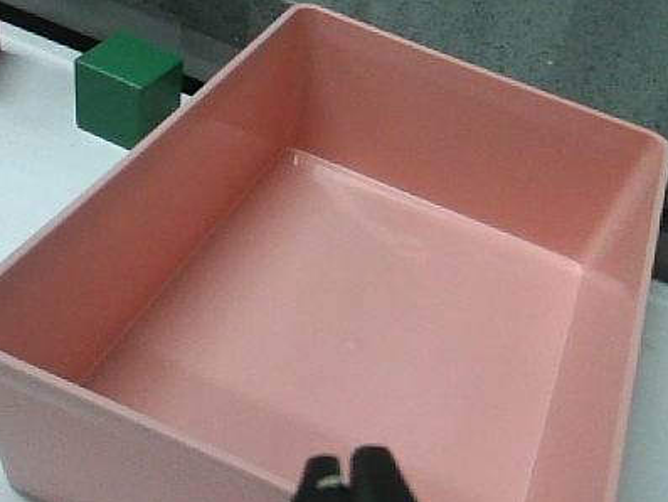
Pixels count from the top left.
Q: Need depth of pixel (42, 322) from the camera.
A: 34.7 centimeters
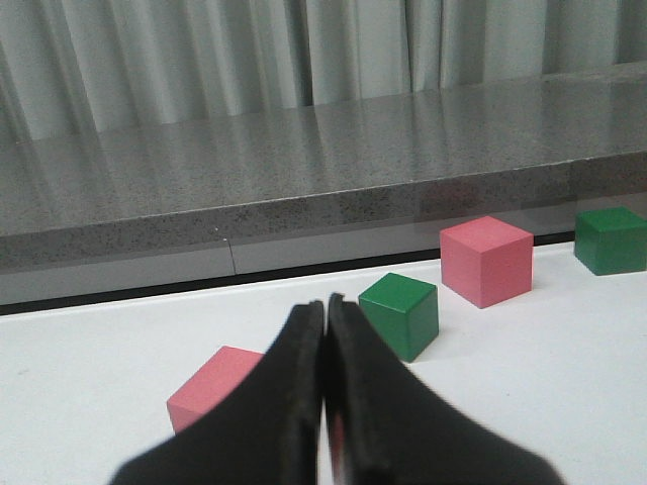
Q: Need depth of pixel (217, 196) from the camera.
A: 56.5 centimeters
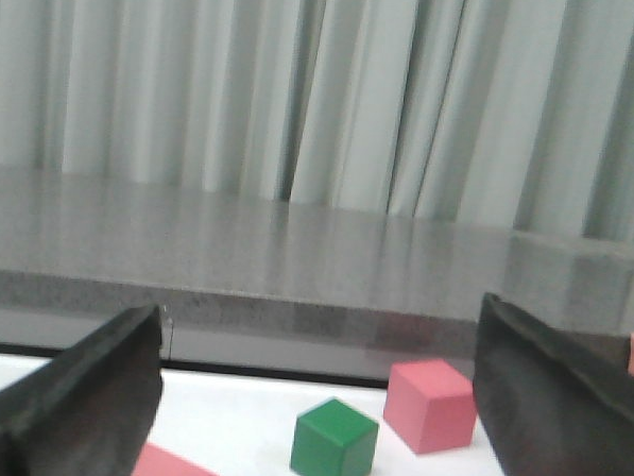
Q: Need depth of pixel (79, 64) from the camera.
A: 108.4 centimeters
